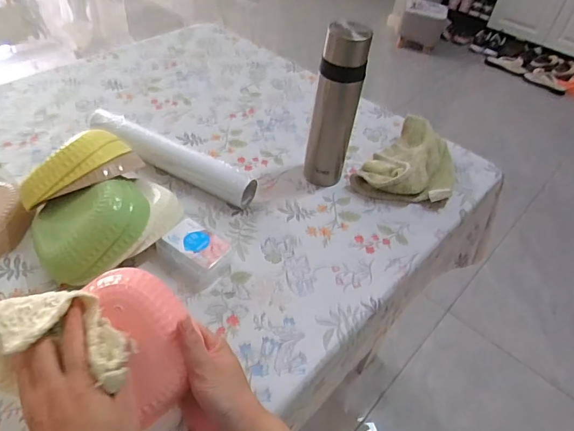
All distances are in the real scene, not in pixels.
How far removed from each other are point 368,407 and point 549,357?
63.6 cm

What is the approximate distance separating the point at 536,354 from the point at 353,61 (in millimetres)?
1245

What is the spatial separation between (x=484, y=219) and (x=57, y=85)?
2.806ft

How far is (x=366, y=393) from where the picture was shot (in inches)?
48.55

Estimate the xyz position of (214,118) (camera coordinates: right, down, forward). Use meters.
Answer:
(-0.137, -0.182, 0.807)

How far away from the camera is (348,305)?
0.54 metres

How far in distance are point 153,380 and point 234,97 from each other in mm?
626

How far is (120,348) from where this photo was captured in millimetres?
339

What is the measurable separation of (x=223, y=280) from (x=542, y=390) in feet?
3.94

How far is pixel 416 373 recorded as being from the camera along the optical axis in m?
1.27

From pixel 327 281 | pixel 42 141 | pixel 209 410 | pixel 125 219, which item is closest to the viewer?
pixel 209 410

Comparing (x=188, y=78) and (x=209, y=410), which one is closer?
(x=209, y=410)

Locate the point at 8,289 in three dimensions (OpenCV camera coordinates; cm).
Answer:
(-33.4, 8.9, 50.4)

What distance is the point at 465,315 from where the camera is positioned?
147.1cm

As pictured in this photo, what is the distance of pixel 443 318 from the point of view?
1.45 m

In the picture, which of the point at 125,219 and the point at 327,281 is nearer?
the point at 125,219

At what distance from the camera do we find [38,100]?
31.13 inches

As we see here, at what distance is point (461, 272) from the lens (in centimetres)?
157.7

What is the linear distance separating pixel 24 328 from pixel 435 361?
1.19 metres

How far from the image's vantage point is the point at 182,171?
2.154ft

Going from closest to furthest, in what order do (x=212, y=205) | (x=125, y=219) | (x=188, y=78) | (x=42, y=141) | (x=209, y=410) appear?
(x=209, y=410) < (x=125, y=219) < (x=212, y=205) < (x=42, y=141) < (x=188, y=78)

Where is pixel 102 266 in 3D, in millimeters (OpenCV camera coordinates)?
(-214, 59, 492)

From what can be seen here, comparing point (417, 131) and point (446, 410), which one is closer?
point (417, 131)
